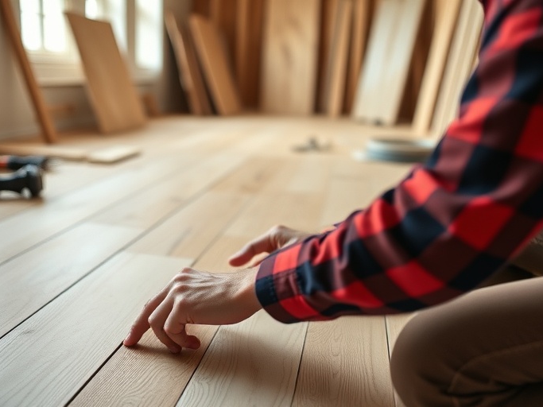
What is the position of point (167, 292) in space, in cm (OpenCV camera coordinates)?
(-16, 14, 87)

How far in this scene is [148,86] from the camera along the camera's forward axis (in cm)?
495

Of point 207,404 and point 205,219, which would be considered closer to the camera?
point 207,404

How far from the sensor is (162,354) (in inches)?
36.8

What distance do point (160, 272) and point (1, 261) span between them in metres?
0.38

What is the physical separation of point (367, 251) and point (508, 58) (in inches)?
9.0

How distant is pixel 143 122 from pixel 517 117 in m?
3.80

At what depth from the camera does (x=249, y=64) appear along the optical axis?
5.85m

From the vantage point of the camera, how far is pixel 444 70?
4.24 metres

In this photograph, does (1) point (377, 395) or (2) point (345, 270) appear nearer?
(2) point (345, 270)

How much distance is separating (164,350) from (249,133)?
312cm

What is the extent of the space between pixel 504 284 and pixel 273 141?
284 centimetres

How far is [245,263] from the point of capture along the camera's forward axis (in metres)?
1.13

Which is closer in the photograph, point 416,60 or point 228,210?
point 228,210

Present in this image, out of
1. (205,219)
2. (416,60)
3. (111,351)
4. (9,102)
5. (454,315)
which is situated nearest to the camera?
(454,315)

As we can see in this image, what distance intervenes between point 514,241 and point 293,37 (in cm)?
525

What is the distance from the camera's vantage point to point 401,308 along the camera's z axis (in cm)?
59

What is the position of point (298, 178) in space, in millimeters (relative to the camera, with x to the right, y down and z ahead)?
(121, -112, 2447)

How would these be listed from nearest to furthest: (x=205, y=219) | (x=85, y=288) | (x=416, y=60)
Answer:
(x=85, y=288) < (x=205, y=219) < (x=416, y=60)

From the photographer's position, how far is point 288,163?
2.82 m

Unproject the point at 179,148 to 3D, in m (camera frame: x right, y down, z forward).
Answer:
(-0.53, -0.32, 3.18)

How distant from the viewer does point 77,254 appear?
139cm

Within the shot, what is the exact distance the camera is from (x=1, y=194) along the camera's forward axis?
196 centimetres
